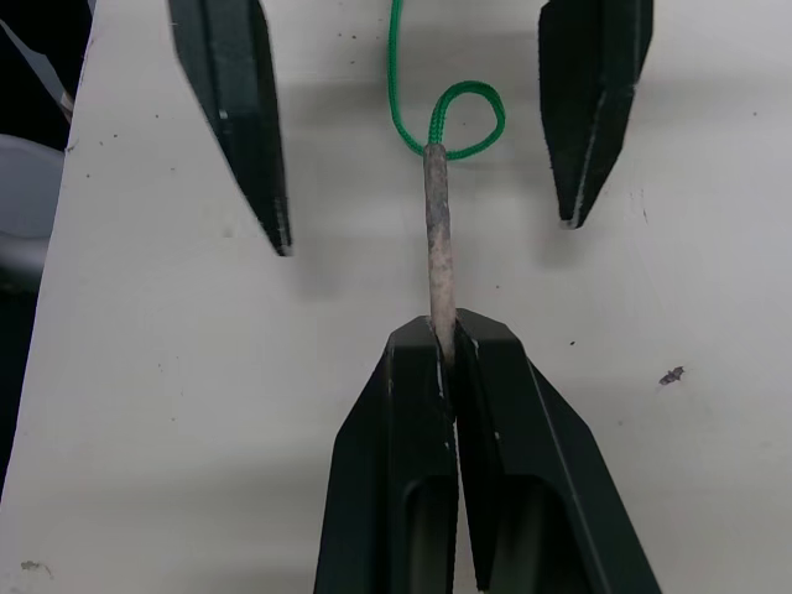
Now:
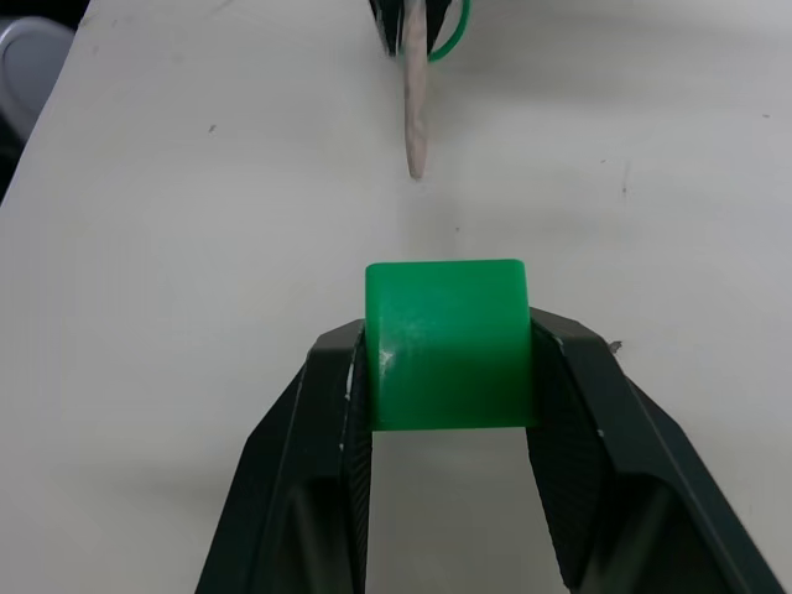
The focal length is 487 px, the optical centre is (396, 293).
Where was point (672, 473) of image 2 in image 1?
on the gripper
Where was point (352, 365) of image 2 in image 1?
on the gripper
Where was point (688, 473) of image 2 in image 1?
on the gripper
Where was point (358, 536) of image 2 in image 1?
on the gripper
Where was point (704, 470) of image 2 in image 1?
on the gripper
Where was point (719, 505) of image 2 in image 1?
on the gripper
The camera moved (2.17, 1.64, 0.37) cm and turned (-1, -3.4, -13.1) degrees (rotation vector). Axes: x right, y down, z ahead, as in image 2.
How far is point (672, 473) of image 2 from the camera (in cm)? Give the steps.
Same point in image 1: it moves with the camera, so can't triangulate
Estimated depth ≈ 5.9 cm
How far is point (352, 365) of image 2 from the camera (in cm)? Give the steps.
Same point in image 1: it moves with the camera, so can't triangulate
Estimated depth ≈ 7.2 cm
